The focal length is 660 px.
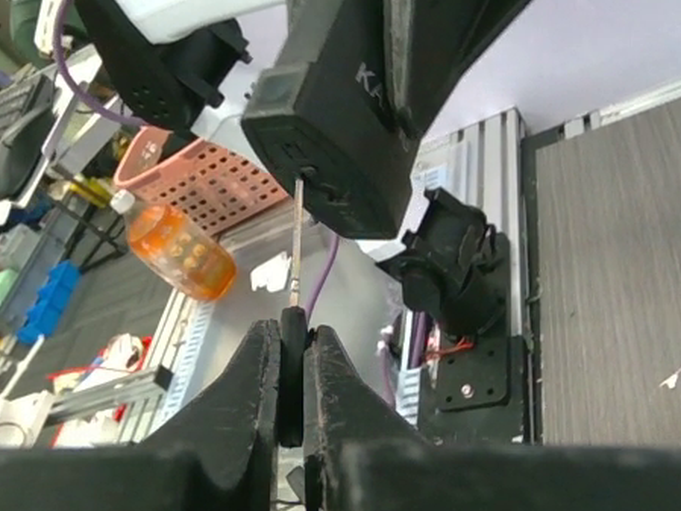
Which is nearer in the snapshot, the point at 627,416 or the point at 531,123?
the point at 627,416

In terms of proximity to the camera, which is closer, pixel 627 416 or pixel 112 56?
pixel 112 56

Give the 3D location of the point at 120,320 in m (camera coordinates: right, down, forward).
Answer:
(-1.022, 0.302, 2.993)

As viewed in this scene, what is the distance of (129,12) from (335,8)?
303 mm

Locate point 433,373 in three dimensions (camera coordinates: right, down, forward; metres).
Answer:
(0.087, 0.113, 0.632)

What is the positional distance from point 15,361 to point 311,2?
3825 millimetres

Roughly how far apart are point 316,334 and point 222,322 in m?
0.804

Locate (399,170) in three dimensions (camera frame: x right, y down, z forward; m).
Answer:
(0.015, -0.023, 0.176)

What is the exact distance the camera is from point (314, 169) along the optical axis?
167 millimetres

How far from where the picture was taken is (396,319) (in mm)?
715

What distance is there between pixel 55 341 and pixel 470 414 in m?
3.186

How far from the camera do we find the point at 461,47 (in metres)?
0.191

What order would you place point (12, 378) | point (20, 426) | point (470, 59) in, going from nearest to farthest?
point (470, 59) → point (20, 426) → point (12, 378)

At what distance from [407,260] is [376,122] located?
15.29 inches

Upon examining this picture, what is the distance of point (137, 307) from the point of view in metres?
2.982

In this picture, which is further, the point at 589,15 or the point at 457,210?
the point at 589,15

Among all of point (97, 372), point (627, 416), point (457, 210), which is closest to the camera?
point (627, 416)

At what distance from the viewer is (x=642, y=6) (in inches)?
27.90

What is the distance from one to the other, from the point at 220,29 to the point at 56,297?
3464 millimetres

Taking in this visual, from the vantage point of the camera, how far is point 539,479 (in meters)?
0.034

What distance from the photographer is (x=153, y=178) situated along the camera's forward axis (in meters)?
0.987

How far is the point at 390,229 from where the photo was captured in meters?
0.182

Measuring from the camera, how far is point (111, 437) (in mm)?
894
